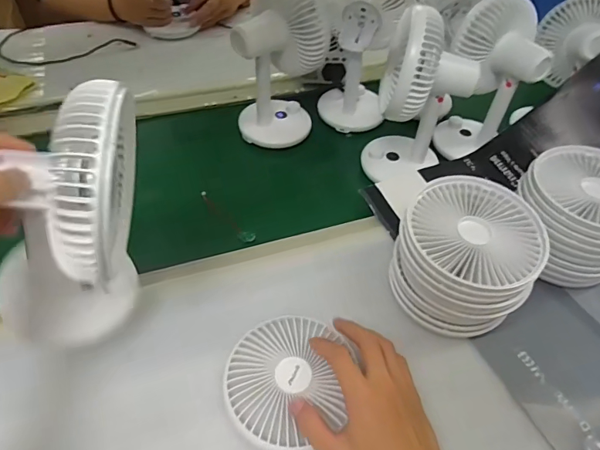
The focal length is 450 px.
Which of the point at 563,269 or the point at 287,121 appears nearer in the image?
the point at 563,269

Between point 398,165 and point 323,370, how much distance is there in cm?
32.6

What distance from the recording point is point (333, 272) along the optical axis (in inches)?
20.06

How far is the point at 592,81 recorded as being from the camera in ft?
1.966

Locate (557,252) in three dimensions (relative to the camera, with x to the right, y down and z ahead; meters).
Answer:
(0.276, 0.029, 0.473)

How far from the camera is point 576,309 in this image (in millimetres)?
493

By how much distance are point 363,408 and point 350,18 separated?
50.3cm

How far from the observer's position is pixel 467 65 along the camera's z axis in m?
0.516

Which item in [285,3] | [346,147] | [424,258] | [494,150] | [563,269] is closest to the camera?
[424,258]

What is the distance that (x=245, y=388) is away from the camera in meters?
0.416

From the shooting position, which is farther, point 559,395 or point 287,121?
point 287,121

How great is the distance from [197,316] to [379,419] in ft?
0.735

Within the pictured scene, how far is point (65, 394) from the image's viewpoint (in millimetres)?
402

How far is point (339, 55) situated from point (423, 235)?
424mm

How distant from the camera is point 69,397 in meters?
0.404

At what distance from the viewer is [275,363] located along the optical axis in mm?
431

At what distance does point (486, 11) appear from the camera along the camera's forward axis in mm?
549

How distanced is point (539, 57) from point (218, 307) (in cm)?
48.9

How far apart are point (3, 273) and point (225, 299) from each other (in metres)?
0.210

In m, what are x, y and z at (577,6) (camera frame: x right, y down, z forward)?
(0.411, -0.323, 0.638)

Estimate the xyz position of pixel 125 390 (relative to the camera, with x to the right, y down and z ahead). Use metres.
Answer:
(-0.166, 0.158, 0.435)

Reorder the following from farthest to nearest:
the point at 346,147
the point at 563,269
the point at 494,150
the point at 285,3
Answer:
the point at 346,147 > the point at 494,150 > the point at 285,3 > the point at 563,269
